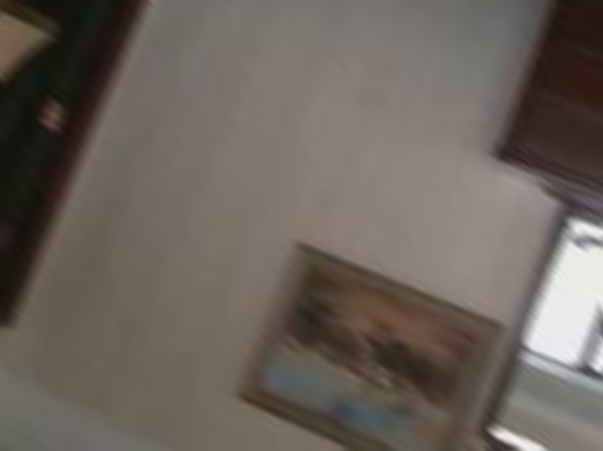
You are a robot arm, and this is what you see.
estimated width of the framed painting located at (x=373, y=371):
0.80m
